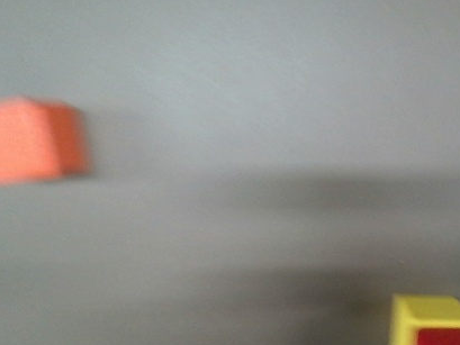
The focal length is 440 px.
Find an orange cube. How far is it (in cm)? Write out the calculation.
Location: (20, 139)
Opposite edges: (16, 98), (27, 180)
Size in the image = sqrt((27 - 16)^2 + (180 - 98)^2) = 83 px
True size: about 5.5 cm
Depth = focal length * true size / size in the image = 440 * 5.5 / 83 = 29.2 cm
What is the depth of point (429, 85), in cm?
32.8
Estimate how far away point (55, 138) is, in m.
0.307
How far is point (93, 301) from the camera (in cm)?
36.5
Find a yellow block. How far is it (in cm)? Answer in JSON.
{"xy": [415, 314], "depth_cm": 32.1}
